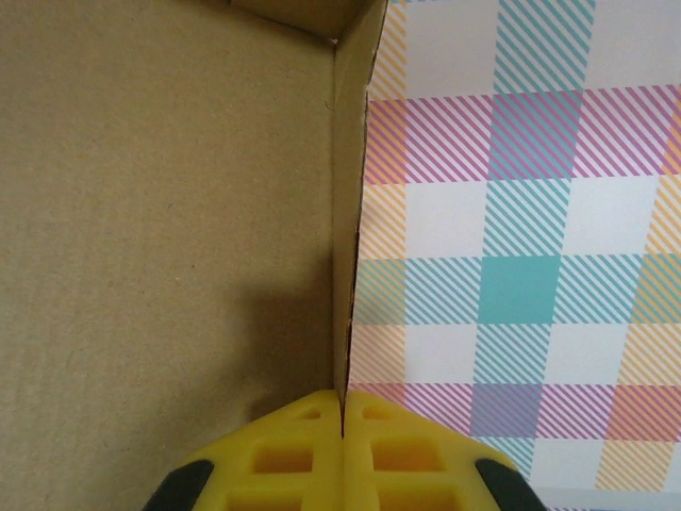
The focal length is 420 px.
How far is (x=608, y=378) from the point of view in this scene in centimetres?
52.7

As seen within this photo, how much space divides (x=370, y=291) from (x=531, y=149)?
23.6 centimetres

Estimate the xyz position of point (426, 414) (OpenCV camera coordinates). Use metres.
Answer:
(0.123, 0.214, 0.566)

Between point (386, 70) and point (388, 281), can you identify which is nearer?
point (386, 70)

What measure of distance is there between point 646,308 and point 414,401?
302mm

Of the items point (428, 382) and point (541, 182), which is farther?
point (428, 382)

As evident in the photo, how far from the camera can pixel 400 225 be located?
0.48 m

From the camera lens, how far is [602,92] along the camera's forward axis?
0.42 meters

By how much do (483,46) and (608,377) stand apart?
1.406 ft

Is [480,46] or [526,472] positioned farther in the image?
[526,472]

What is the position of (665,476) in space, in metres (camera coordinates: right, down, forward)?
(0.455, 0.302, 0.573)

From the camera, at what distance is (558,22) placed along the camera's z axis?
398 millimetres

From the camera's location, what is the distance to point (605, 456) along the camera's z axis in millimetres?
569

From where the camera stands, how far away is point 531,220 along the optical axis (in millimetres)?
465

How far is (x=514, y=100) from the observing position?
424 millimetres

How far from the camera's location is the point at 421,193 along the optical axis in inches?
18.20

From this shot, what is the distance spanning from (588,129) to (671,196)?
0.12 m

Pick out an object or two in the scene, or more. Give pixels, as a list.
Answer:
- box (160,213)
